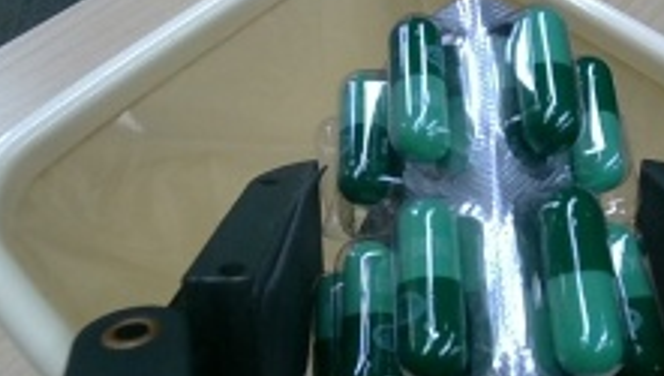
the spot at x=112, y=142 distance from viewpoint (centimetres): 17.3
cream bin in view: Yes.
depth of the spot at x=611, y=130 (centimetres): 9.0
